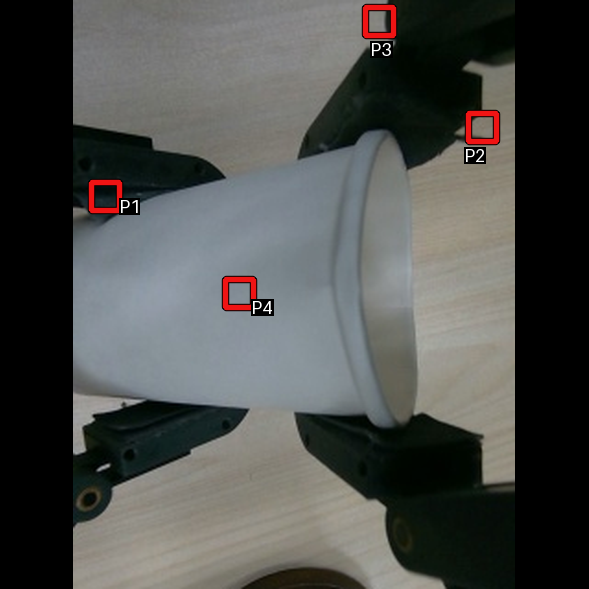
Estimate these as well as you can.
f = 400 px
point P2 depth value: 196 mm.
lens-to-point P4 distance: 63 mm.
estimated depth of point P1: 79 mm.
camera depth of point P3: 183 mm.
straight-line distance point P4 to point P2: 183 mm.
